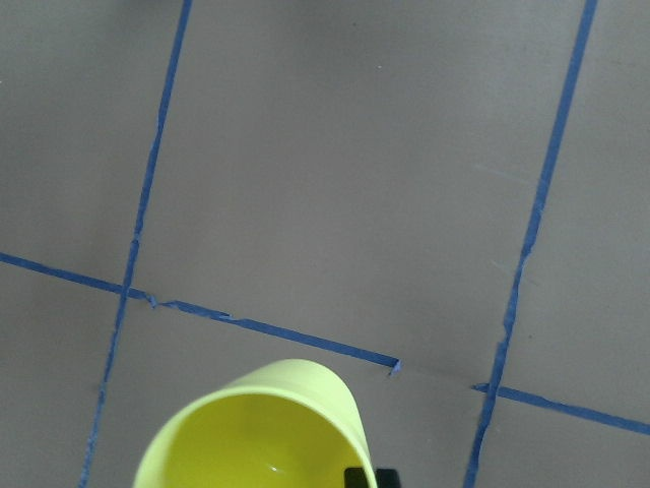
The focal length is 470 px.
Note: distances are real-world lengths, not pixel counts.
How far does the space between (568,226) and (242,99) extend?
34.9cm

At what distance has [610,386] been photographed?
0.43 meters

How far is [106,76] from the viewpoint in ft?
1.73

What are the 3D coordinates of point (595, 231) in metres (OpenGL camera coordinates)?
(0.249, 0.010, -0.434)

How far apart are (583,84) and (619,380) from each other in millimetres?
276

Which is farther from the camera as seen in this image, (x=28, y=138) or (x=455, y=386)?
(x=28, y=138)

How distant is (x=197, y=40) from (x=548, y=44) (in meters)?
0.36

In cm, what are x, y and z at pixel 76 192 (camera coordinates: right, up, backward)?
(-28.2, 5.6, -52.9)

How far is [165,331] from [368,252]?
0.772 feet

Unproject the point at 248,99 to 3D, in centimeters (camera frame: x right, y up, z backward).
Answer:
(-8.2, 15.2, -49.7)

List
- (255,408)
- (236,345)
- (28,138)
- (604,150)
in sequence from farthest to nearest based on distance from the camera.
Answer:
(28,138) > (236,345) > (604,150) > (255,408)

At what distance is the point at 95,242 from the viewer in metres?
0.52

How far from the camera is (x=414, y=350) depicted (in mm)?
460

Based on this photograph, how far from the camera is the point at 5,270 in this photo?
54.3 centimetres

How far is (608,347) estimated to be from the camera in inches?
16.92

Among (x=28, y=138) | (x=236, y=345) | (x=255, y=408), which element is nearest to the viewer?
(x=255, y=408)

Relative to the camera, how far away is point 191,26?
0.51m

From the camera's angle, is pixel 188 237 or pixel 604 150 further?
pixel 188 237

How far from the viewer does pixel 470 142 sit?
45.6 cm

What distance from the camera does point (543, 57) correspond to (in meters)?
0.45

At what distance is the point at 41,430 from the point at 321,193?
416 millimetres

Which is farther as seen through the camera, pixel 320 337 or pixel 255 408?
pixel 320 337

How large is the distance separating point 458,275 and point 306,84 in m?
0.25
